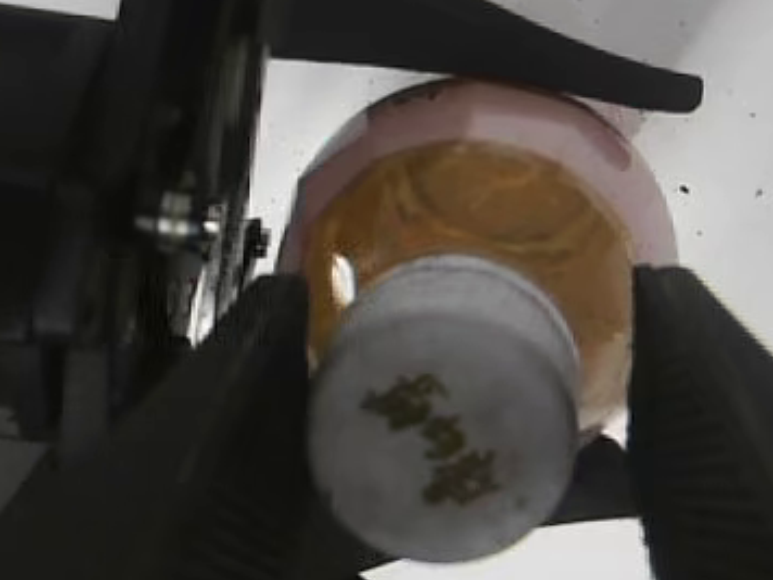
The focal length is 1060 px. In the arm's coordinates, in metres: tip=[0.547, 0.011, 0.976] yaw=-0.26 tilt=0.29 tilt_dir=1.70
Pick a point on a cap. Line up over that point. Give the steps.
Cap: pixel (444, 409)
Going straight down, the gripper lands at: (475, 356)
Offset right in the picture ~ -0.001 m
Offset up in the picture ~ 0.002 m
Picture right, in the arm's axes = (cos(yaw), sin(yaw)) = (cos(-0.26), sin(-0.26)) = (0.966, -0.257)
Picture up, in the arm's axes = (-sin(yaw), cos(yaw)) = (0.257, 0.966)
Move = offset right * picture right + offset up * picture up = -0.001 * (0.966, -0.257) + 0.002 * (0.257, 0.966) = (0.000, 0.002) m
Target = tip + move = (0.547, 0.011) + (0.000, 0.002) = (0.547, 0.013) m
Distance to move = sqrt(0.000**2 + 0.002**2) = 0.002 m
Lined up to begin with (within 0.02 m)? 0.002 < 0.02, so yes
